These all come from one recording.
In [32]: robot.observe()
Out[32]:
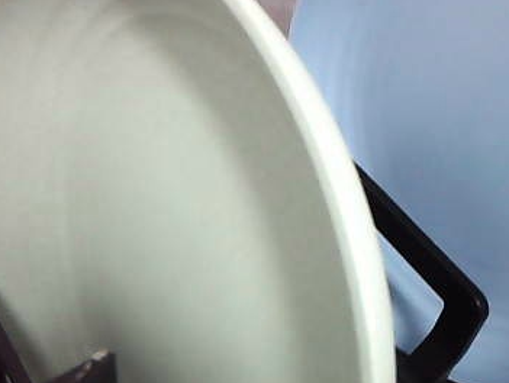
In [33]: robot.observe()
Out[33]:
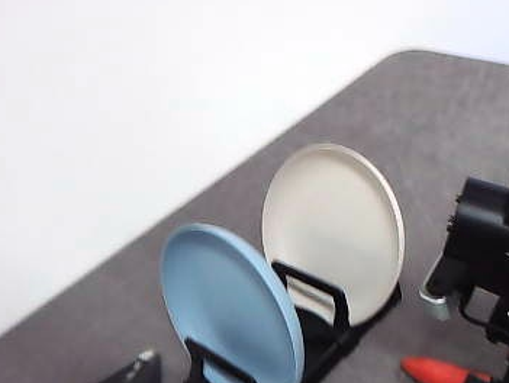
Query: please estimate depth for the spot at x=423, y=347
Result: 67.8 cm.
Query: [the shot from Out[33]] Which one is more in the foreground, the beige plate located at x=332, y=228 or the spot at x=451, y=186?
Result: The beige plate located at x=332, y=228.
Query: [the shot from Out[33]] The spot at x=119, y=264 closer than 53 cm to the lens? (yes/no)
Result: No.
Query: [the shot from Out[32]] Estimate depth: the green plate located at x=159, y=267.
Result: 20.7 cm.
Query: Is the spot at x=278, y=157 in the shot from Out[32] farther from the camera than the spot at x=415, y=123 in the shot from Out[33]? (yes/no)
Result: No.
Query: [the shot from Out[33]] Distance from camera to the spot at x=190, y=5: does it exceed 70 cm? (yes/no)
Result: Yes.
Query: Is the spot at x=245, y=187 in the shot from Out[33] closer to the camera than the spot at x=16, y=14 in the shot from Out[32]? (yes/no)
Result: No.
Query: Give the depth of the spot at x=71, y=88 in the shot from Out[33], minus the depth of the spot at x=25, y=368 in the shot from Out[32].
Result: 63.8 cm.
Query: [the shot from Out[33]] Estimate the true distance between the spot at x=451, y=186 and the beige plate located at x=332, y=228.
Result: 23.5 cm.
